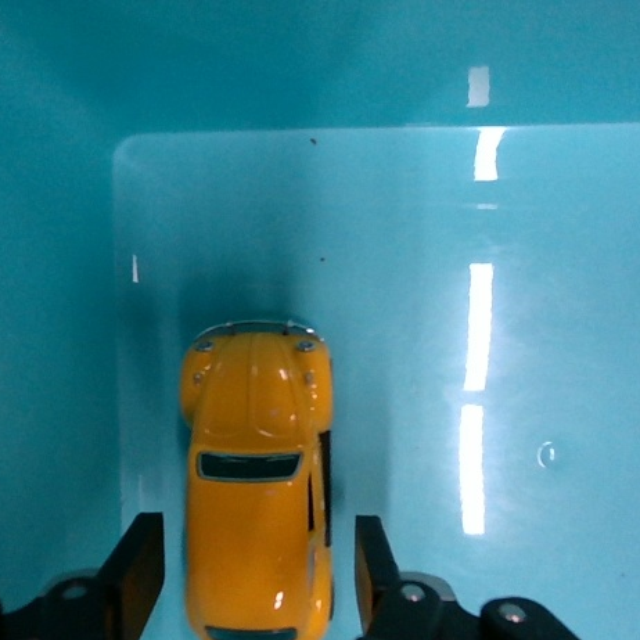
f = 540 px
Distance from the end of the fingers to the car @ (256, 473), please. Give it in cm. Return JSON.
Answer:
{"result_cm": 3.5}
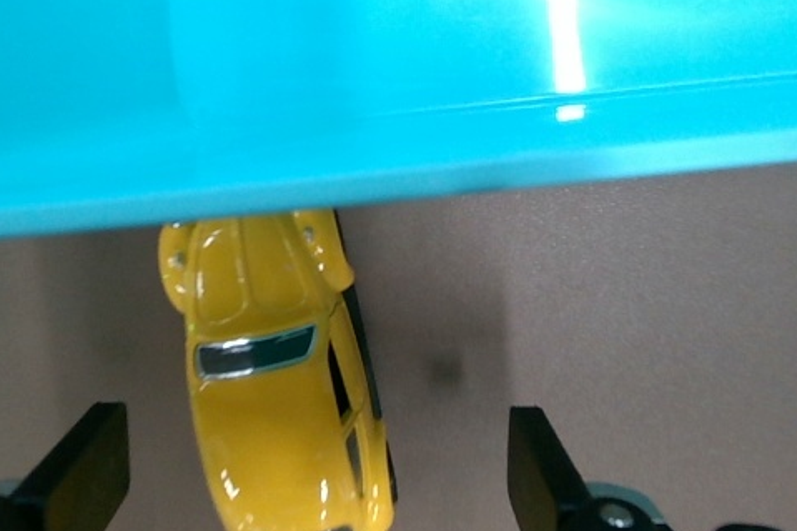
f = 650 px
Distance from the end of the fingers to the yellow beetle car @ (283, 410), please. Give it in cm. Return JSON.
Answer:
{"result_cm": 2.5}
